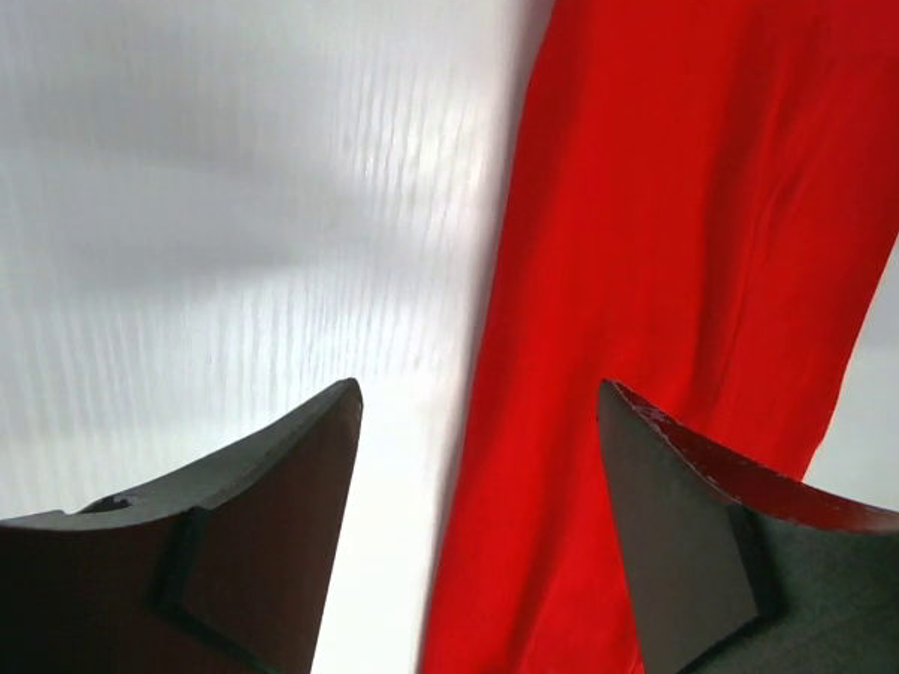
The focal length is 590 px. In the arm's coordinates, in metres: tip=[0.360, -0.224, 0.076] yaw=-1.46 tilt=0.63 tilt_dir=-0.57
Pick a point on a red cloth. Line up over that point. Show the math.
Red cloth: pixel (734, 111)
Where the gripper would land: (402, 308)
Offset right in the image ≈ 0.126 m
Offset up in the image ≈ 0.061 m
Image right, in the arm's axes = (cos(yaw), sin(yaw)) = (cos(-1.46), sin(-1.46)) = (0.111, -0.994)
Image up, in the arm's axes = (-sin(yaw), cos(yaw)) = (0.994, 0.111)
Move = offset right * image right + offset up * image up = 0.126 * (0.111, -0.994) + 0.061 * (0.994, 0.111) = (0.075, -0.118) m
Goal = tip + move = (0.360, -0.224) + (0.075, -0.118) = (0.435, -0.342) m
Length of the move = sqrt(0.075^2 + (-0.118)^2) = 0.140 m
Lined up before the move (within 0.02 m)? 0.140 >= 0.02, so no
